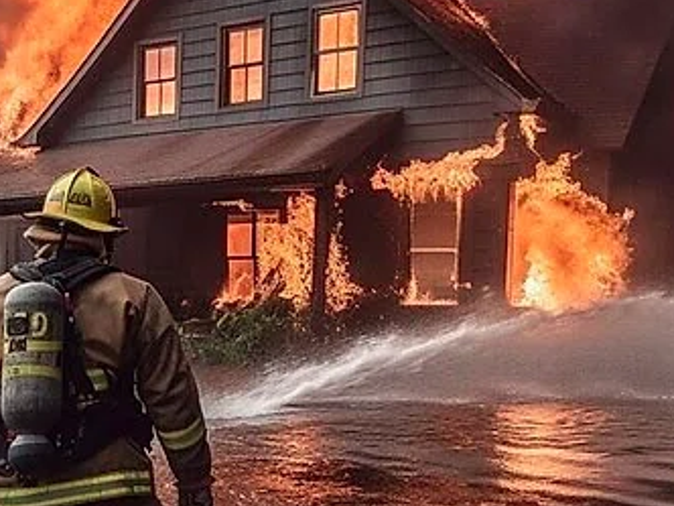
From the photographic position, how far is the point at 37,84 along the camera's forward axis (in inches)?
948

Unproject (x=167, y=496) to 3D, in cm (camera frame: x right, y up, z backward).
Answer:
(-94, -136, -610)

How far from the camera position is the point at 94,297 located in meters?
3.90

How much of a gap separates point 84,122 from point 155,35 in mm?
2142

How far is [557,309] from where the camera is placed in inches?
580

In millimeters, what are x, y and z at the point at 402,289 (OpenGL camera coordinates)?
(935, -521, -15880)

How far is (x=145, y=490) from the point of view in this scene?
13.0 ft

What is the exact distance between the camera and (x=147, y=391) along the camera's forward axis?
3.96m

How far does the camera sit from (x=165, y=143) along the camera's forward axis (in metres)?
17.5

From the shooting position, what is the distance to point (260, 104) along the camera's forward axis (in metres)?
17.2

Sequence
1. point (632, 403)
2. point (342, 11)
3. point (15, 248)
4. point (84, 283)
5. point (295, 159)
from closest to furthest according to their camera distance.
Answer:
point (84, 283) → point (632, 403) → point (295, 159) → point (342, 11) → point (15, 248)

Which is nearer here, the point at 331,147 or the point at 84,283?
the point at 84,283

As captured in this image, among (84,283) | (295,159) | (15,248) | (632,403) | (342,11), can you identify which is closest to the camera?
(84,283)

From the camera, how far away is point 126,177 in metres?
15.5

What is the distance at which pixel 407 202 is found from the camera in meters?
15.9

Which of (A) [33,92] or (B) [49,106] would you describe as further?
(A) [33,92]

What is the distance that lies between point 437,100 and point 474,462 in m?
8.79

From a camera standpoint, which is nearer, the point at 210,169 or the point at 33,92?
the point at 210,169

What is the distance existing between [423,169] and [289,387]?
4.48m

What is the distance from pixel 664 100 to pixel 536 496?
13.0m

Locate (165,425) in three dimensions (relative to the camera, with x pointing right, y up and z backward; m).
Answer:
(-0.62, -0.63, -3.97)

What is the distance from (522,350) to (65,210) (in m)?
9.87

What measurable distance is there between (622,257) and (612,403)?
579 centimetres
